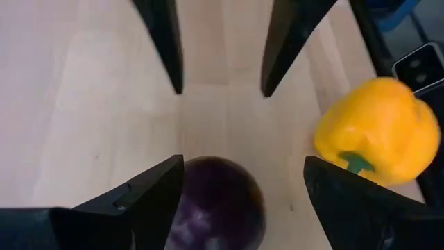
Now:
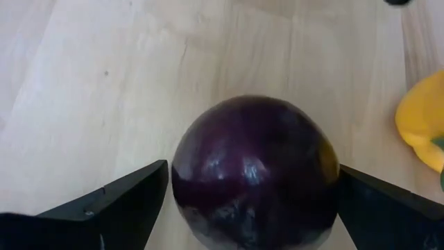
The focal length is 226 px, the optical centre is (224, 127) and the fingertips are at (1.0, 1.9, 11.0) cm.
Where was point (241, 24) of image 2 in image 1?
[190, 97]
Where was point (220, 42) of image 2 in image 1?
[176, 113]
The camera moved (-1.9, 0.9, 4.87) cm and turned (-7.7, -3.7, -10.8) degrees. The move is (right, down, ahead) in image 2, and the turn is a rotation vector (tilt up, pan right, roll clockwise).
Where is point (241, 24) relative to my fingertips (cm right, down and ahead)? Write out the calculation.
In image 1: (190, 97)
Lens distortion: small
Without the rotation = (190, 97) rotated by (7.7, 3.7, 10.8) degrees = (213, 61)
Shift in y = 61 - 24 = 37 px
Pixels from centre = 61 - 127 = -66 px
Depth = (focal length * move down - pixels from centre * move ahead) / shift = (226 * 0.9 - (-66) * 4.87) / 37 = (203.4 - (-321.42)) / 37 = 524.82 / 37 = 14.2 cm
Right of the camera = (x - centre x) * depth / focal length = (241 - 224) * 14.2 / 226 = 1.1 cm
Down from the camera = (y - centre y) * depth / focal length = (24 - 127) * 14.2 / 226 = -6.5 cm
Offset = (right, down, depth) - fingertips = (1.1, -6.5, 14.2) - (1.0, 1.9, 11.0) = (0.1, -8.4, 3.2) cm
Between the fingers? no
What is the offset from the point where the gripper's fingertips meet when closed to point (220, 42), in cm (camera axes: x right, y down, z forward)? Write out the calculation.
In image 1: (176, 113)
Lens distortion: small
Without the rotation = (176, 113) rotated by (7.7, 3.7, 10.8) degrees = (197, 75)
Shift in y = 75 - 42 = 33 px
Pixels from centre = 75 - 127 = -52 px
Depth = (focal length * move down - pixels from centre * move ahead) / shift = (226 * 0.9 - (-52) * 4.87) / 33 = (203.4 - (-253.24)) / 33 = 456.64 / 33 = 13.8 cm
Right of the camera = (x - centre x) * depth / focal length = (220 - 224) * 13.8 / 226 = -0.2 cm
Down from the camera = (y - centre y) * depth / focal length = (42 - 127) * 13.8 / 226 = -5.2 cm
Offset = (right, down, depth) - fingertips = (-0.2, -5.2, 13.8) - (1.0, 1.9, 11.0) = (-1.2, -7.1, 2.8) cm
Between the fingers? no
